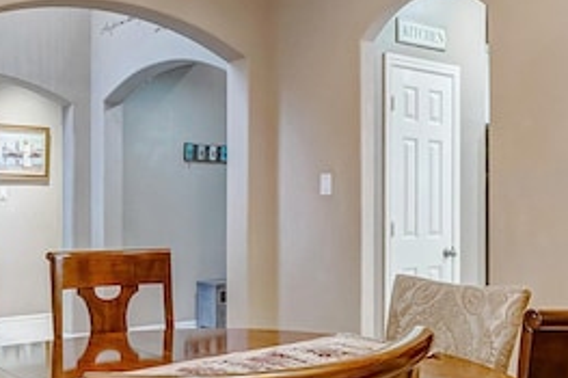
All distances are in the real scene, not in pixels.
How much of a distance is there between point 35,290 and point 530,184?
4732 mm

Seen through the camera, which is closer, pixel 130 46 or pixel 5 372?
pixel 5 372

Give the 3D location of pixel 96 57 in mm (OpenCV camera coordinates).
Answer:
(-1707, -1195, 6340)

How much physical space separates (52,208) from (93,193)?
64 centimetres

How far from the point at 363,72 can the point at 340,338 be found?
6.70 feet

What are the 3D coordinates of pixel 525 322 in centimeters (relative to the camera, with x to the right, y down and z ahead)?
(36, 21, 118)

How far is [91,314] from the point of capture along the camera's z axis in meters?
2.37

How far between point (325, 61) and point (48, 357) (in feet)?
8.67

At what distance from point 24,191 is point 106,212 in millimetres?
920

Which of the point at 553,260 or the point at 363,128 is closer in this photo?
the point at 553,260

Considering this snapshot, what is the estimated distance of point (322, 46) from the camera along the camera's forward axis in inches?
163

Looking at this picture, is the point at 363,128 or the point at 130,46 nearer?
the point at 363,128

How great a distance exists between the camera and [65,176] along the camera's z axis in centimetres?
648

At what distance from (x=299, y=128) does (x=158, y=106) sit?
2679 mm

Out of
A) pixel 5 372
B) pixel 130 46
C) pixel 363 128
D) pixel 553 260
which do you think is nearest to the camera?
pixel 5 372

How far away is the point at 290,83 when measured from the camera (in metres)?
4.34

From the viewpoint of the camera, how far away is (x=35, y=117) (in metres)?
6.59

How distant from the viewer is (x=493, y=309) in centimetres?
224

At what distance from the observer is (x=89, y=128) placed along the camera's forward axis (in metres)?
6.37

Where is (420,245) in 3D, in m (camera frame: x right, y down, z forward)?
(0.78, 0.34, 4.46)

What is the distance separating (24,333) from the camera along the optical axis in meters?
6.30

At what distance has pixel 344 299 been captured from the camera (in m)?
4.02

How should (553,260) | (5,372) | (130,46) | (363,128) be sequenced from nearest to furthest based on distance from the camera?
(5,372) → (553,260) → (363,128) → (130,46)
